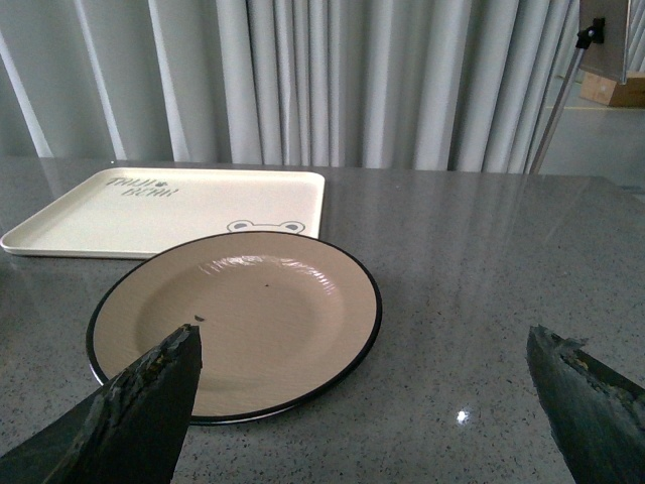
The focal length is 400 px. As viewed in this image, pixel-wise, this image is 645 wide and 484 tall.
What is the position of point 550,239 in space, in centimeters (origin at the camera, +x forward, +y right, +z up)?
(50.9, 29.1, 0.9)

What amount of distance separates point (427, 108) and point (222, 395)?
59.3cm

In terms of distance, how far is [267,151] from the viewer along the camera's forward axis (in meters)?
0.72

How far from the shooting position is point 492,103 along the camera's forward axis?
0.66 metres

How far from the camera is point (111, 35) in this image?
0.64 m

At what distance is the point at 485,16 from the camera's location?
60.3 cm

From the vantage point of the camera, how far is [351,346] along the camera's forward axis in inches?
11.23

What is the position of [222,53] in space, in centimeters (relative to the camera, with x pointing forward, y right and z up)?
(64.9, -16.4, 31.4)

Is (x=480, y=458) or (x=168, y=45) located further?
(x=168, y=45)

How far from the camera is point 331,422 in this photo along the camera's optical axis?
274mm

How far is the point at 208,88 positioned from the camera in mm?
692

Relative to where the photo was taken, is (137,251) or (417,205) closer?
(137,251)

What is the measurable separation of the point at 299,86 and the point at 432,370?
20.14 inches

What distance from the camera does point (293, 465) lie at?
0.25m

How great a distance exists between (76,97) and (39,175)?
0.545ft

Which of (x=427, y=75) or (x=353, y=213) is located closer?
(x=353, y=213)

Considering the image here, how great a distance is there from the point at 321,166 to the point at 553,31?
0.41 meters
